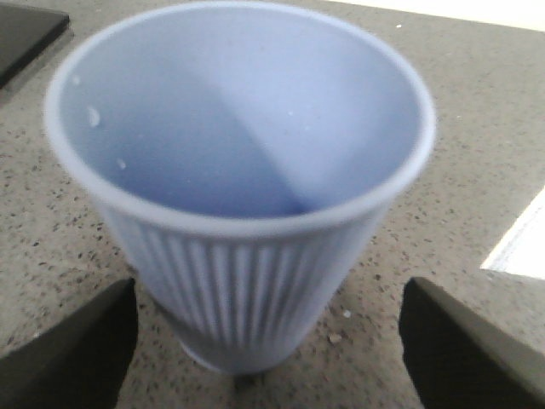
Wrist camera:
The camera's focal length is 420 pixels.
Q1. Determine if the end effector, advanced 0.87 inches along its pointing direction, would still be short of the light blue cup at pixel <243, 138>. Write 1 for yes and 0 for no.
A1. 1

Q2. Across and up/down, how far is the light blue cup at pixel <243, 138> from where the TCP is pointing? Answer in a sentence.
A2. It needs 0.5 inches to the left and 1.5 inches up.

